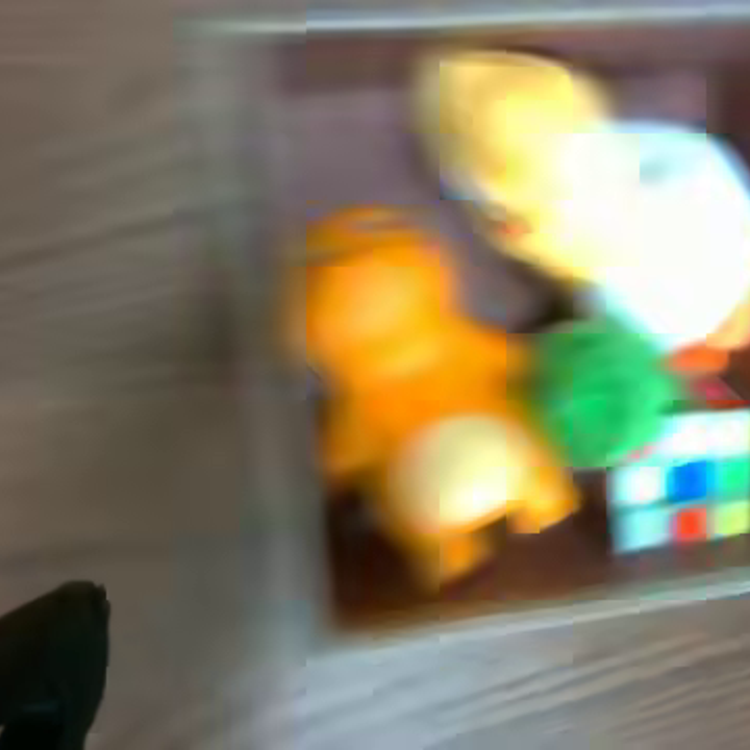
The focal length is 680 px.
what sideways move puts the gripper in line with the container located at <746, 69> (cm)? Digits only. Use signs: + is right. +11.6
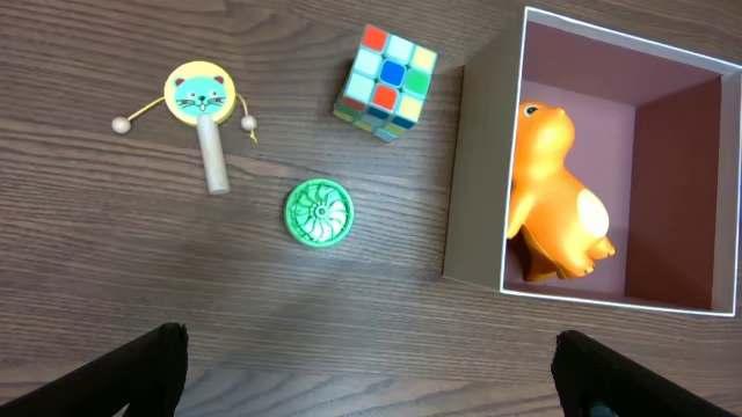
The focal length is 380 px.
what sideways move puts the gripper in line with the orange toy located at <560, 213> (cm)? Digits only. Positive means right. +14.0
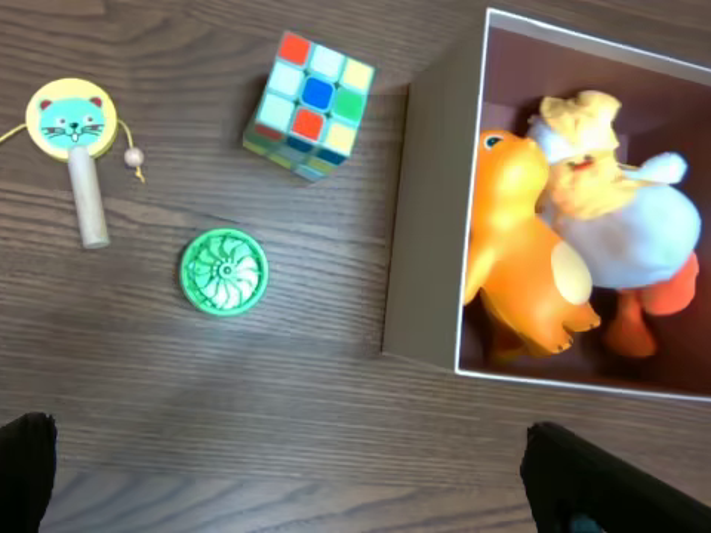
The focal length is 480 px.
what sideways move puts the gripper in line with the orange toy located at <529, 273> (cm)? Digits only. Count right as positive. +13.8
